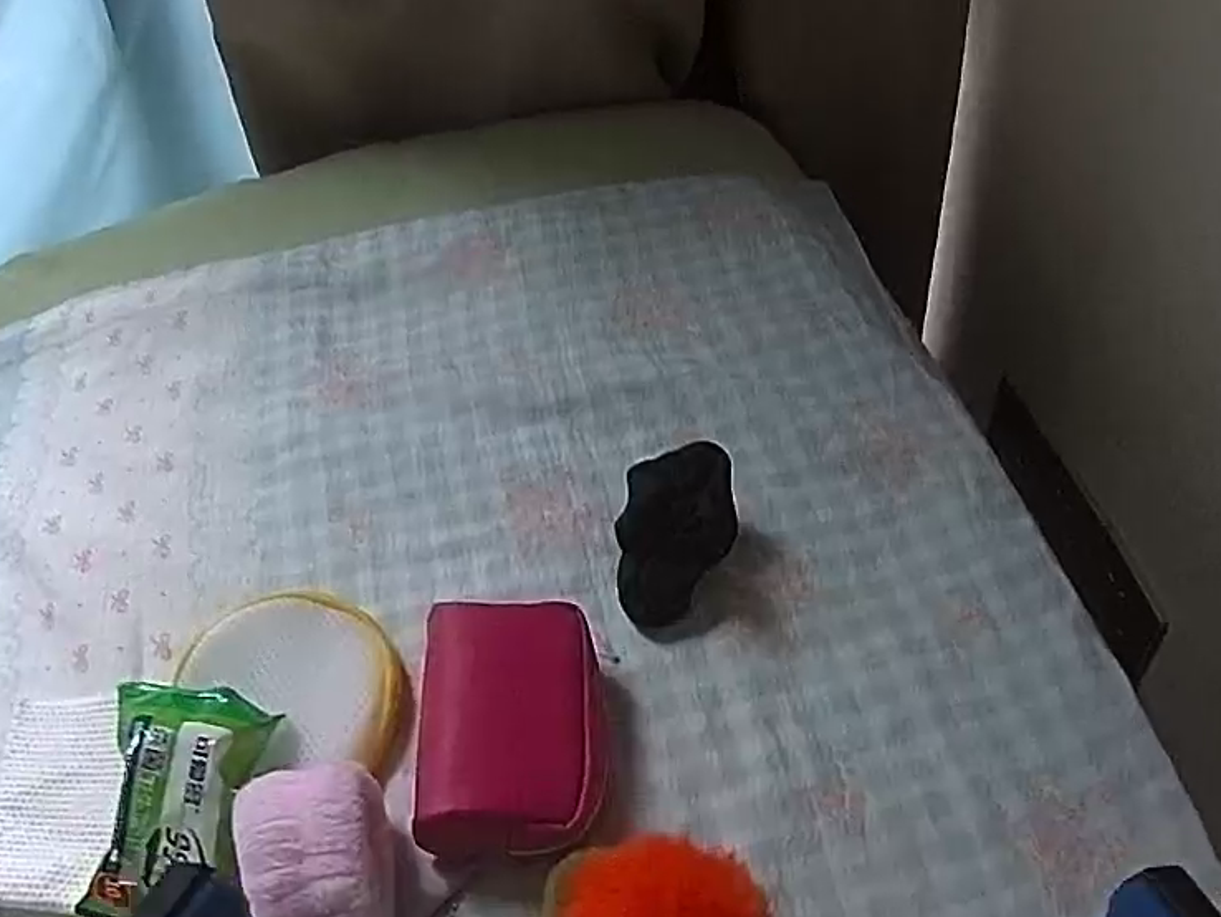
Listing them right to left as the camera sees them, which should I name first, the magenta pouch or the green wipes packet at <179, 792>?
the magenta pouch
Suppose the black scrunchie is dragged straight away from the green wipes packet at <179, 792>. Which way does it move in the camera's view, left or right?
right
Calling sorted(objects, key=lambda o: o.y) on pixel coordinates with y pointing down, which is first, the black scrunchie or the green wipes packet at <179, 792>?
the black scrunchie
